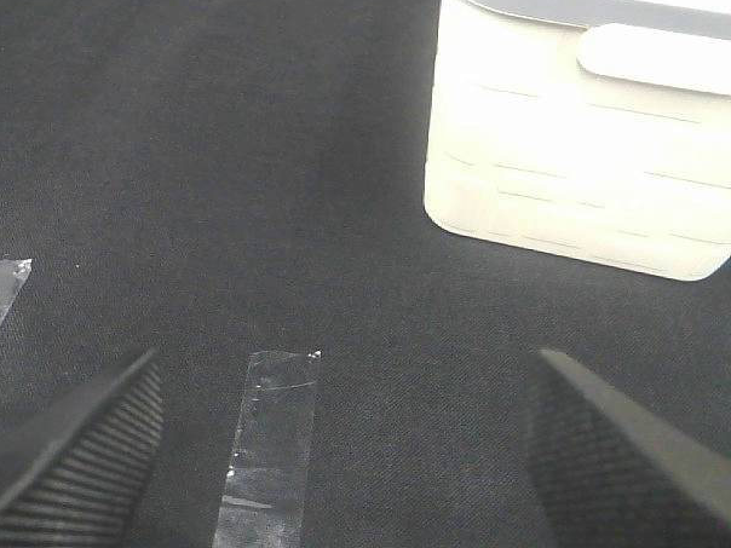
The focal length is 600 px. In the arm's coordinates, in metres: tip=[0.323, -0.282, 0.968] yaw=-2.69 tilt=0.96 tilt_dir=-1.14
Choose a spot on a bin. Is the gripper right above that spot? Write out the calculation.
Bin: at (574, 149)
Going straight down, the gripper lands: below the image
Gap right in the image ≈ 0.145 m
Gap up in the image ≈ 0.201 m
Image right, in the arm's axes = (cos(yaw), sin(yaw)) = (cos(-2.69), sin(-2.69)) = (-0.900, -0.436)
Image up, in the arm's axes = (-sin(yaw), cos(yaw)) = (0.436, -0.900)
Move = gap right * image right + gap up * image up = 0.145 * (-0.900, -0.436) + 0.201 * (0.436, -0.900) = (-0.043, -0.244) m
Goal = tip + move = (0.323, -0.282) + (-0.043, -0.244) = (0.280, -0.526) m
Distance to move = sqrt((-0.043)^2 + (-0.244)^2) = 0.248 m
Lined up (within 0.02 m)? 0.248 >= 0.02, so no
